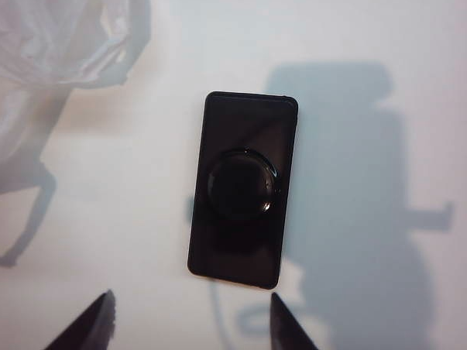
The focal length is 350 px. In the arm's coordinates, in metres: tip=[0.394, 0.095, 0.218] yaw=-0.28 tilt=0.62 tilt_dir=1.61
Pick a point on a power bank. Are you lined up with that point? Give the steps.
Power bank: pixel (242, 188)
Going straight down, the gripper lands at: (263, 221)
Error right in the picture: about -0.015 m
Error up in the picture: about 0.024 m
Picture right, in the arm's axes = (cos(yaw), sin(yaw)) = (cos(-0.28), sin(-0.28)) = (0.961, -0.276)
Picture up, in the arm's axes = (-sin(yaw), cos(yaw)) = (0.276, 0.961)
Move = error right * picture right + error up * picture up = -0.015 * (0.961, -0.276) + 0.024 * (0.276, 0.961) = (-0.008, 0.027) m
New position = tip + move = (0.394, 0.095) + (-0.008, 0.027) = (0.386, 0.122) m
Length of the move = sqrt((-0.008)^2 + 0.027^2) = 0.028 m
Lined up (within 0.02 m)? 0.028 >= 0.02, so no
